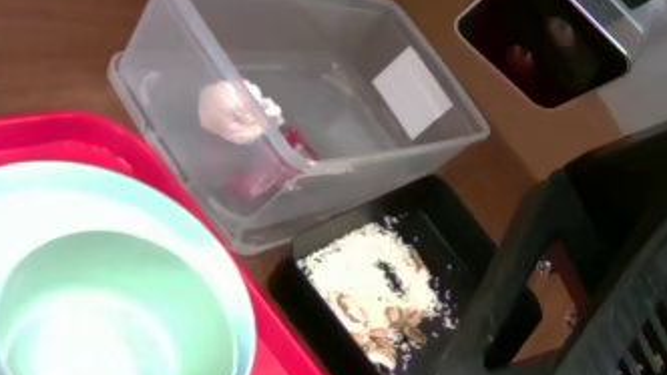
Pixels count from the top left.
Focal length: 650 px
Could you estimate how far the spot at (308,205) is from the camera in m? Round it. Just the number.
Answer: 0.51
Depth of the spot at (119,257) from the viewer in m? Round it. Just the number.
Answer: 0.38
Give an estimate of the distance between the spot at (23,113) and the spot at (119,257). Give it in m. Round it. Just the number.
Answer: 0.14
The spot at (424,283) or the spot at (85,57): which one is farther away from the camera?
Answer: spot at (424,283)
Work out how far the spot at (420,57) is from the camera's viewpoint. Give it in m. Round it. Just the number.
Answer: 0.69
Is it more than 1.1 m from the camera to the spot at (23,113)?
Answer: no
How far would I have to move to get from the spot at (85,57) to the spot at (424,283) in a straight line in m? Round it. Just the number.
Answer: 0.34
